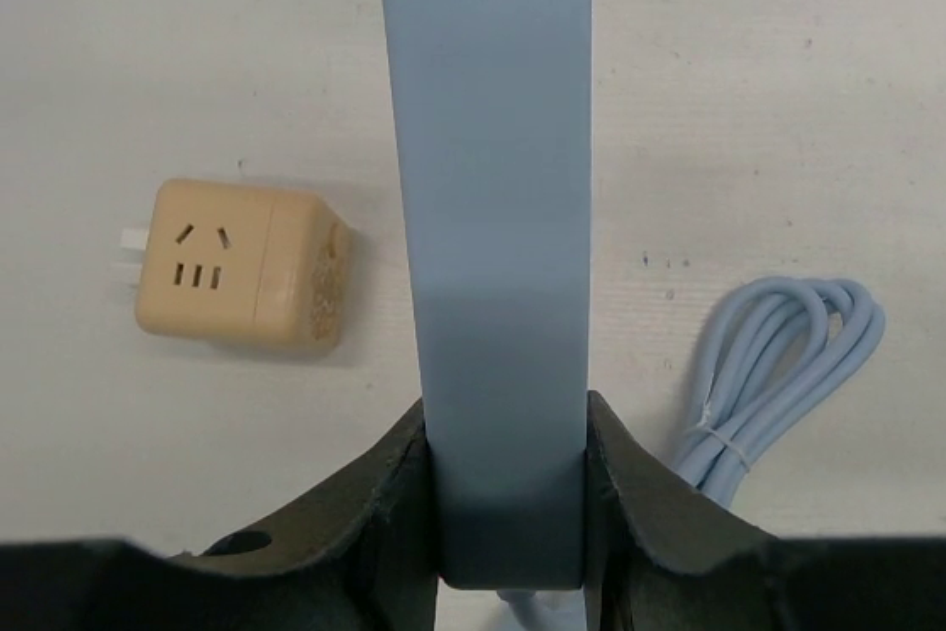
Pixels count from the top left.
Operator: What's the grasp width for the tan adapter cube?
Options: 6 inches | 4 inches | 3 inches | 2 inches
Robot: 3 inches
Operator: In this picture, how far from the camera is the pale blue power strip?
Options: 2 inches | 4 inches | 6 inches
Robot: 4 inches
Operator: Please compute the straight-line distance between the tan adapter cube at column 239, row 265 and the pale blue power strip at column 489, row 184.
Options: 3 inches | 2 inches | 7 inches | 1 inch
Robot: 7 inches
